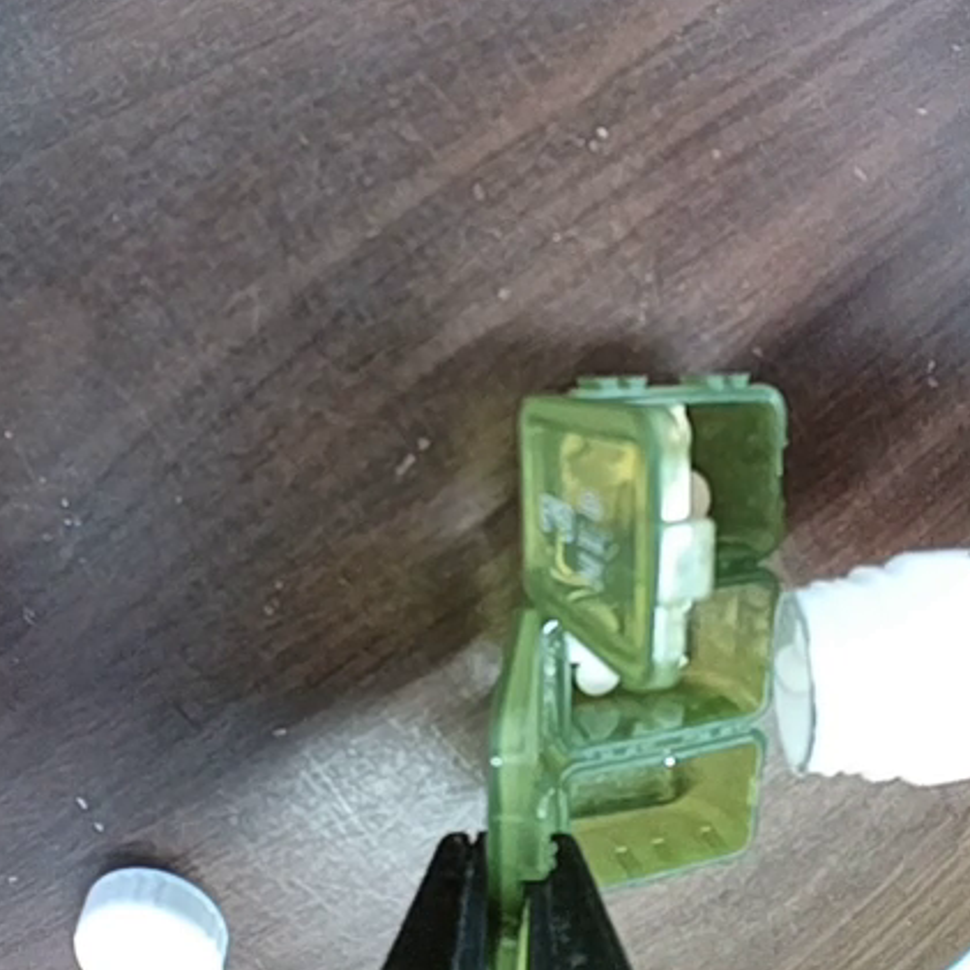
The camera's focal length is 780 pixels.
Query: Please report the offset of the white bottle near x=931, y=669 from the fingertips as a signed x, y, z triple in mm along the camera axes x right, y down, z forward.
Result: (50, -29, -12)
